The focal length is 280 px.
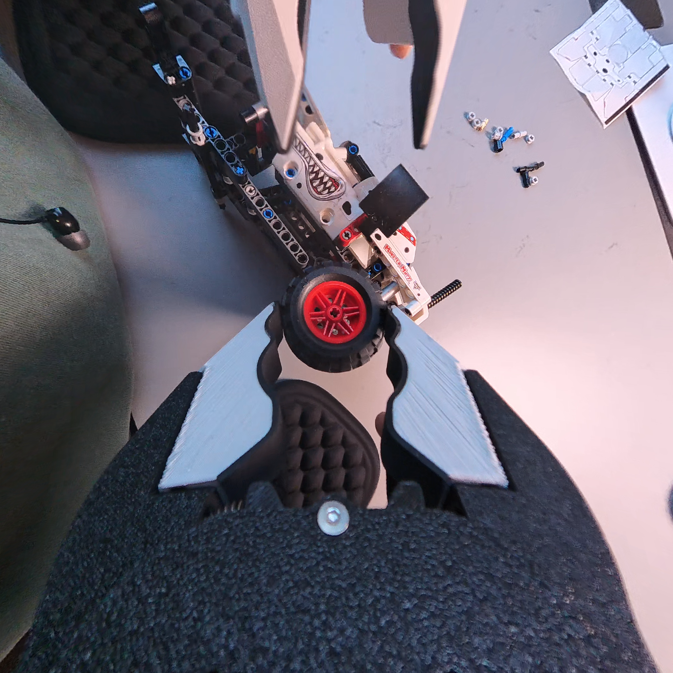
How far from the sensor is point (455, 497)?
61mm

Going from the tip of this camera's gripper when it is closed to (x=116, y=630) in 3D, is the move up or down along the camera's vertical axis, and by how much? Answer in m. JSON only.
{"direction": "down", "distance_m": 0.055}

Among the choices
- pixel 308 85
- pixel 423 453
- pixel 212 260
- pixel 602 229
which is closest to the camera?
pixel 423 453

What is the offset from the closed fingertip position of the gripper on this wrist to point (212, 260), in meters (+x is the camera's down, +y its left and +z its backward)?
(-0.045, 0.098, -0.070)

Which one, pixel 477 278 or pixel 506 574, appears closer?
pixel 506 574

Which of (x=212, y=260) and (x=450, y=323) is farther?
(x=450, y=323)

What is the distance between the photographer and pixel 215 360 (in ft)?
0.316

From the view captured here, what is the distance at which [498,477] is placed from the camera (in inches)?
2.46

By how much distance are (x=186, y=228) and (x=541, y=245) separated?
1.112 feet

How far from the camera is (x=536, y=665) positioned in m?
0.037

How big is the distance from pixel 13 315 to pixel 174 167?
0.156m

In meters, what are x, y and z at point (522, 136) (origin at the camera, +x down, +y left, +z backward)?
(-0.207, -0.193, -0.293)

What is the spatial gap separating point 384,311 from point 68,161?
235 millimetres

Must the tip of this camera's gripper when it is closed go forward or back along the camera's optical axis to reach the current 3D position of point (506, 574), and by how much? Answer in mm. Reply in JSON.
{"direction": "back", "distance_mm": 108}

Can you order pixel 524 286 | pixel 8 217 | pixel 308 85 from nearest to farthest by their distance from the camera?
pixel 8 217
pixel 308 85
pixel 524 286

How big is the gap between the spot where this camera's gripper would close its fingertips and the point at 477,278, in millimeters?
189

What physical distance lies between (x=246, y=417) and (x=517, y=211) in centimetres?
33.5

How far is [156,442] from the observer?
0.069 m

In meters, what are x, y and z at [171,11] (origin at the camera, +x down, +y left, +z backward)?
(-0.239, 0.121, -0.208)

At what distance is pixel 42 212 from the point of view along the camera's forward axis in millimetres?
155

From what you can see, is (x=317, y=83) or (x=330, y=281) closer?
(x=330, y=281)

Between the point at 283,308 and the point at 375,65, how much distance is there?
28.0 centimetres

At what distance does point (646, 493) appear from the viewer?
304 mm

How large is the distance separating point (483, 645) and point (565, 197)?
39.9 cm

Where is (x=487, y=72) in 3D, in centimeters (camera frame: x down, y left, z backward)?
(-27.3, -15.6, -29.2)

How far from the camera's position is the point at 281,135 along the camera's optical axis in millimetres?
114

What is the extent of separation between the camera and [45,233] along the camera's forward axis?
0.494ft
